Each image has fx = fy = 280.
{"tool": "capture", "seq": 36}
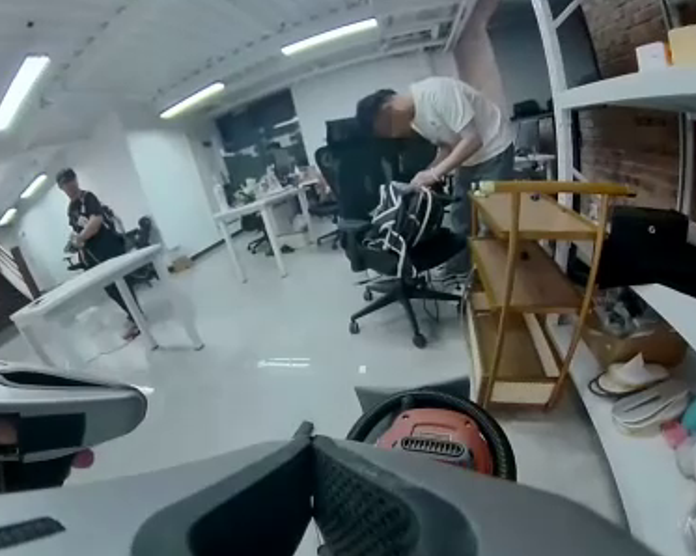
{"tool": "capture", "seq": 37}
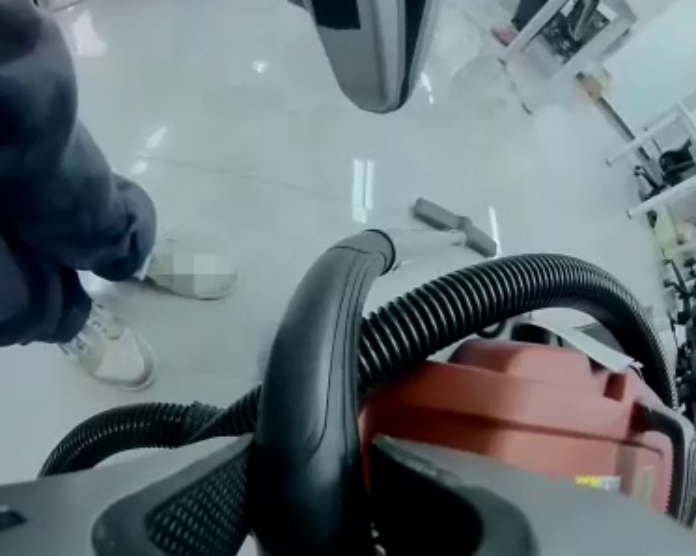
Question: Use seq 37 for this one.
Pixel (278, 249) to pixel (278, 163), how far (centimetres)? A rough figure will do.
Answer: 22 cm

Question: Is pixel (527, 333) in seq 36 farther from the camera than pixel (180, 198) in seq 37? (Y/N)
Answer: Y

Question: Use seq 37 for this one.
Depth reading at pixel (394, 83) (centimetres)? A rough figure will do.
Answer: 11 cm

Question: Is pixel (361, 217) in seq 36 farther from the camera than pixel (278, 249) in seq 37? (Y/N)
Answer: Y

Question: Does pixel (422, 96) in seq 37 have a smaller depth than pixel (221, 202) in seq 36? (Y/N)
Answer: Y

